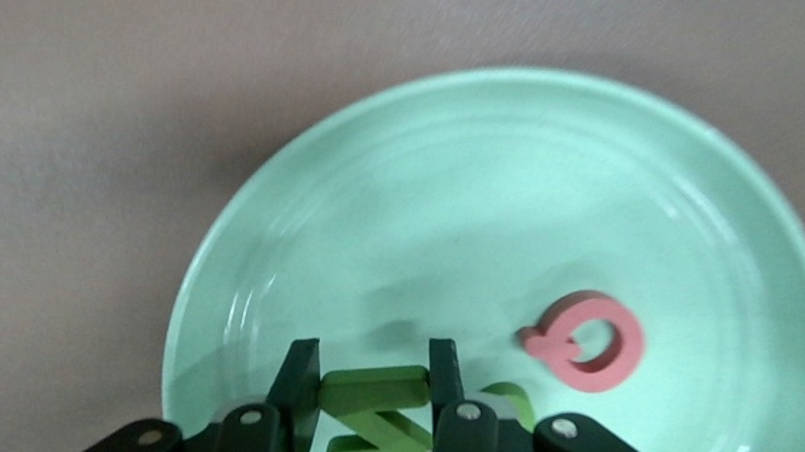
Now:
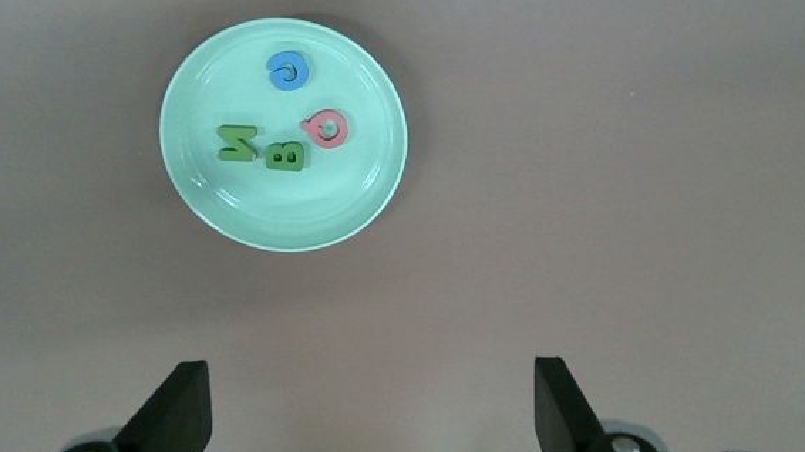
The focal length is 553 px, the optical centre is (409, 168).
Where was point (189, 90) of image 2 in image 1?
[232, 306]
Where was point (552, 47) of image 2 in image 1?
out of view
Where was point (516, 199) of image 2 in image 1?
out of view
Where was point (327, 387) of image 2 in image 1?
out of view
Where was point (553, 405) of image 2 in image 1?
on the gripper
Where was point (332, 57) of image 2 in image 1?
[579, 159]
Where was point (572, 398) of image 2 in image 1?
on the gripper
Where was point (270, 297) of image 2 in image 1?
out of view
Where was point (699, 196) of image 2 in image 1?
out of view
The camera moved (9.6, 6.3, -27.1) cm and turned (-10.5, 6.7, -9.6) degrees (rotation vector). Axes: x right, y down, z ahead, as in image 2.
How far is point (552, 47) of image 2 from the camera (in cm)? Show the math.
In image 1: out of view, so can't triangulate
Depth by eye: about 45.5 cm
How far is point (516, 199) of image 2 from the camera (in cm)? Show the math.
In image 1: out of view, so can't triangulate
Depth by eye: about 50.3 cm
